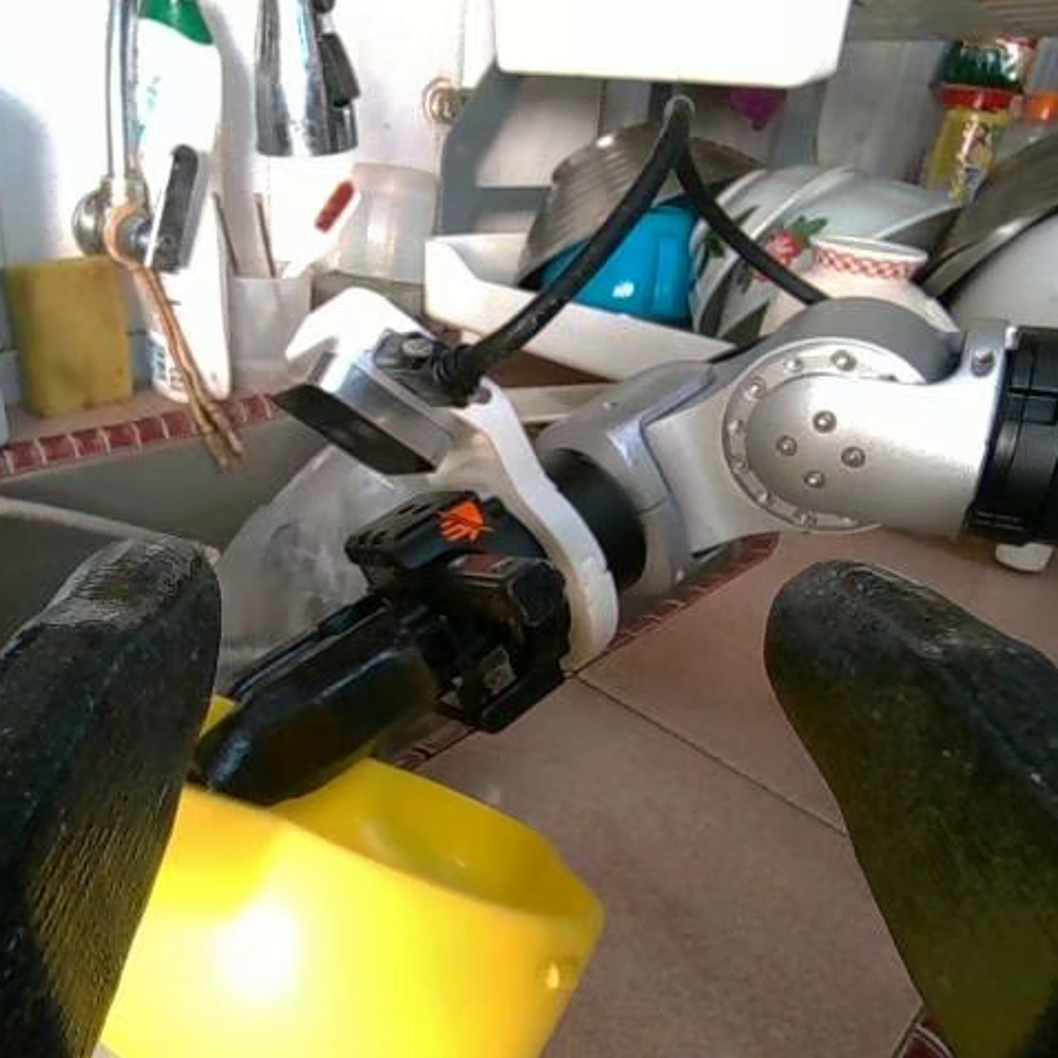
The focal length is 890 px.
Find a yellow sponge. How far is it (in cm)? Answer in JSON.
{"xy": [63, 304], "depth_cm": 53.8}
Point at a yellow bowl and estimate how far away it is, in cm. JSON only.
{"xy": [377, 915], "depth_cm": 14.4}
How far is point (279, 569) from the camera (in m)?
0.56
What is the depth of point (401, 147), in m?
0.71
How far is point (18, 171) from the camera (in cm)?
52.5
